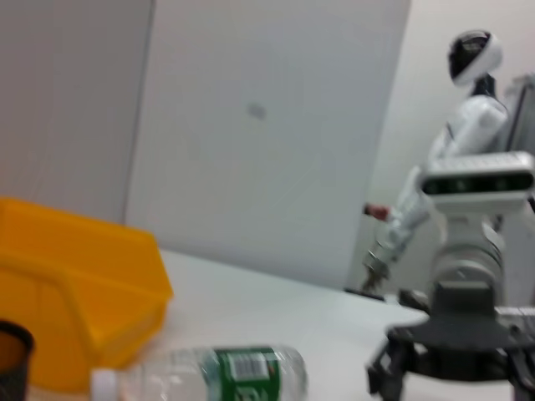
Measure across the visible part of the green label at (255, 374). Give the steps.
Physical span ≈ 5.0 cm
Endpoints: (220, 376), (279, 373)
Span in the image = √((279 − 220)² + (376 − 373)²) = 59 px
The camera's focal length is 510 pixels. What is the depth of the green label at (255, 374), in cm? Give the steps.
Depth = focal length × physical span / span in the image = 510 × 5.0 / 59 = 43.2 cm
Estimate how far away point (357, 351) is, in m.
0.616
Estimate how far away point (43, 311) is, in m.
0.413
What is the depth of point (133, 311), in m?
0.530
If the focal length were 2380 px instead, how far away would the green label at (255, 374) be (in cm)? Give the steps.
Depth = focal length × physical span / span in the image = 2380 × 5.0 / 59 = 201.7 cm
